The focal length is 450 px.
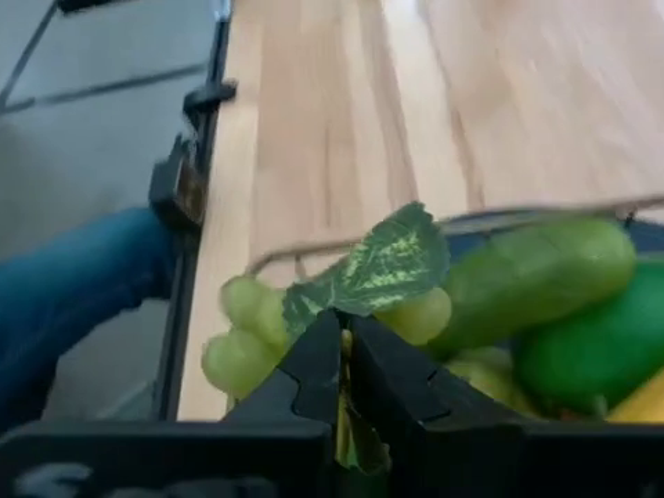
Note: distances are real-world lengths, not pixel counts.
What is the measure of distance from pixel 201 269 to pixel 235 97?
20.6 centimetres

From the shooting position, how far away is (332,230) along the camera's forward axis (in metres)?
0.36

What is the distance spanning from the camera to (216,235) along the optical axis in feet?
1.23

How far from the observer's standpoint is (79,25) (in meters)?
2.33

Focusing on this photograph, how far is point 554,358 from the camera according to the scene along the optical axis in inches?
7.12

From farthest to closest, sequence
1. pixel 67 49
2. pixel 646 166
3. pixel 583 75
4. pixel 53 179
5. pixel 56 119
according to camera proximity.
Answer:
1. pixel 67 49
2. pixel 56 119
3. pixel 53 179
4. pixel 583 75
5. pixel 646 166

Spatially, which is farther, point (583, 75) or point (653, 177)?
point (583, 75)

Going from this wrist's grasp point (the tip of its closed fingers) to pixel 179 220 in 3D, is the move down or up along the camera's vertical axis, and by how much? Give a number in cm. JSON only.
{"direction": "up", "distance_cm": 4.2}

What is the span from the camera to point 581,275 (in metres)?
0.16

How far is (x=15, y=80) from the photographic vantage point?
2161mm

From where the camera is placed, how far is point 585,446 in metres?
0.04

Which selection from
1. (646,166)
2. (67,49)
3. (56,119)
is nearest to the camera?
(646,166)

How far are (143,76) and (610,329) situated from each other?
2.19m

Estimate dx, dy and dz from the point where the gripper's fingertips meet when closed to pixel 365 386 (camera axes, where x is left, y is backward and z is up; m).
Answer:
(-0.004, 0.026, -0.007)

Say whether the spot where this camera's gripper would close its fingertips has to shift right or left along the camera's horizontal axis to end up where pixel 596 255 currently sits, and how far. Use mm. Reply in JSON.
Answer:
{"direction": "right", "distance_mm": 90}

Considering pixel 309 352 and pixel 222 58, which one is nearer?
pixel 309 352

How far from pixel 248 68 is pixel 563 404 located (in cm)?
44.3

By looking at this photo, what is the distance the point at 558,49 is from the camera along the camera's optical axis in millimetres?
420

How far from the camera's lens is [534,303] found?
0.558 ft

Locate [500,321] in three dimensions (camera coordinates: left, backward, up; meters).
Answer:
(-0.064, -0.177, -0.028)

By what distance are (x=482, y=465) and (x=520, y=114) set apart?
39.6 centimetres

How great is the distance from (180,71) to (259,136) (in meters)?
1.76

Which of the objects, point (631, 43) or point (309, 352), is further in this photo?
point (631, 43)

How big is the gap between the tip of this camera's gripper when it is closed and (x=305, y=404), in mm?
48

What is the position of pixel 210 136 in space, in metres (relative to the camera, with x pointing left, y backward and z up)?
(0.123, -0.442, 0.114)

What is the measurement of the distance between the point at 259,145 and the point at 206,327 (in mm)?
183

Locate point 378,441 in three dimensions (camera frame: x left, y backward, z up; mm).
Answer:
(-8, -78, -34)
